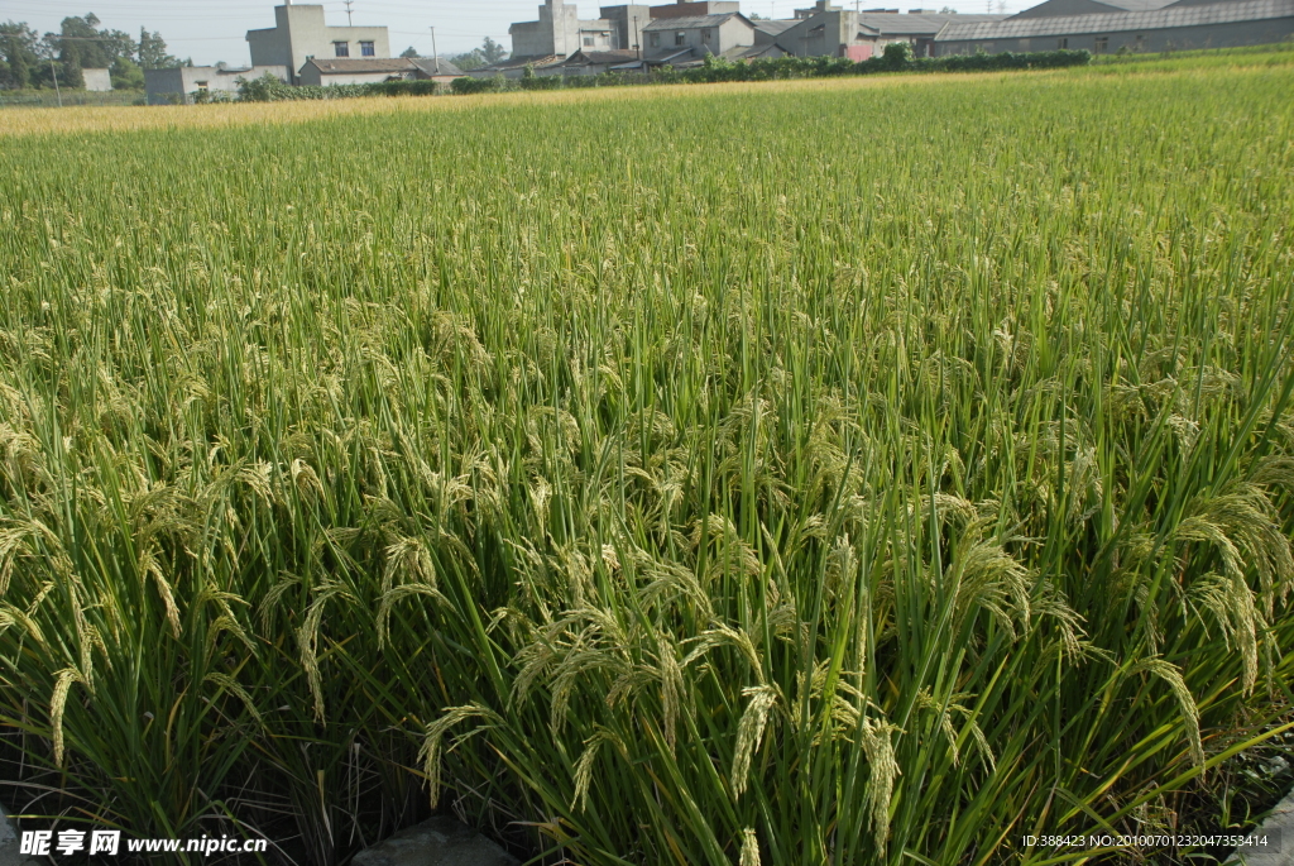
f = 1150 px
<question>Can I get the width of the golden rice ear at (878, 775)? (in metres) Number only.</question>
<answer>0.03</answer>
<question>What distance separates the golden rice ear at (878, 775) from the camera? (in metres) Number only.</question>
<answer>1.34</answer>
